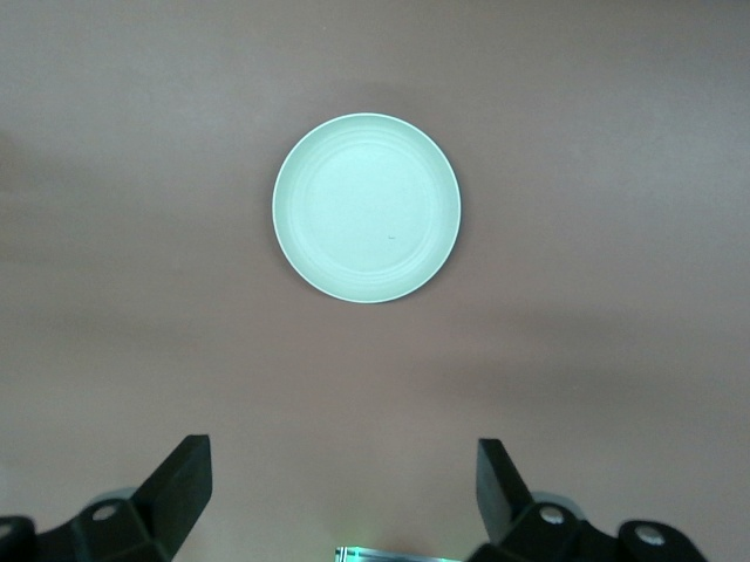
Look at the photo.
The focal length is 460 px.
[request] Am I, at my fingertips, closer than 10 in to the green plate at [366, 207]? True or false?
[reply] false
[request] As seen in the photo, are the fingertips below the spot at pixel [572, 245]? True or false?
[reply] true
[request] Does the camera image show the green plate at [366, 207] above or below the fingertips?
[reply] above
